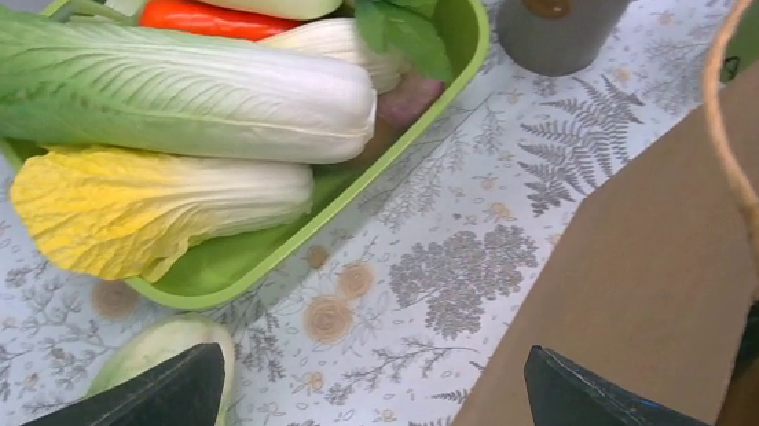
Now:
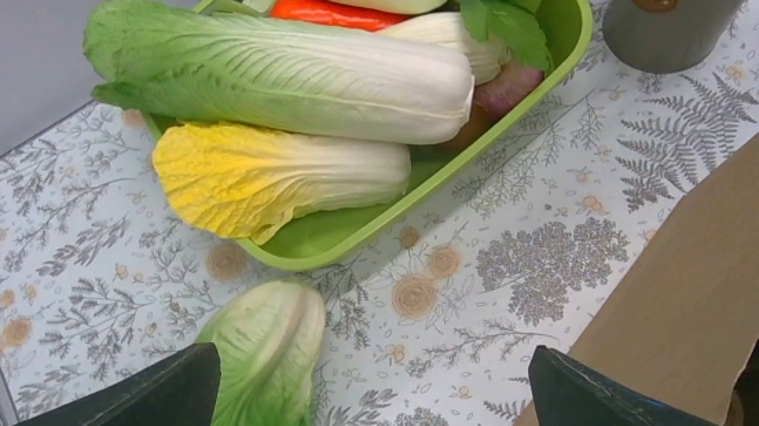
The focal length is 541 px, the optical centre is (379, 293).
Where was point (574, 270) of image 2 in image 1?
[487, 279]
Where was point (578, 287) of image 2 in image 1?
[492, 297]
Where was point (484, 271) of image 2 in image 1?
[398, 287]
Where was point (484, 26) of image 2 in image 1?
[382, 36]
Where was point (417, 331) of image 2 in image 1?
[334, 356]
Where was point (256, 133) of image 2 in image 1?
[137, 159]
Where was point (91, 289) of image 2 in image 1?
out of view
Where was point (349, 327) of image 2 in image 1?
[262, 358]
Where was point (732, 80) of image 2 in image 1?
[619, 82]
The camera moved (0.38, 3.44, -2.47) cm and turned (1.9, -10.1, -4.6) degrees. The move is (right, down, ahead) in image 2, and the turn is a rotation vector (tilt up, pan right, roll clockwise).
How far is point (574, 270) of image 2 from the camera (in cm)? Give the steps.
Same point in image 1: (487, 279)
Lens distortion: small
Corrected for the turn = (487, 279) rotated by (-1.9, 10.1, 4.6) degrees = (591, 310)
Parallax in y = 310 - 270 = 40 px
Pixels from centre = 310 - 293 = 17 px
Depth = (focal length · move down - pixels from centre · move ahead) / parallax = (541 · 3.44 - 17 · (-2.47)) / 40 = (1861.04 - (-41.99)) / 40 = 1903.03 / 40 = 47.6 cm
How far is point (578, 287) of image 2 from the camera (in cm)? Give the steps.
Same point in image 1: (492, 297)
Lens distortion: small
Corrected for the turn = (492, 297) rotated by (-1.9, 10.1, 4.6) degrees = (595, 329)
Parallax in y = 329 - 287 = 42 px
Pixels from centre = 329 - 293 = 36 px
Depth = (focal length · move down - pixels from centre · move ahead) / parallax = (541 · 3.44 - 36 · (-2.47)) / 42 = (1861.04 - (-88.92)) / 42 = 1949.96 / 42 = 46.4 cm
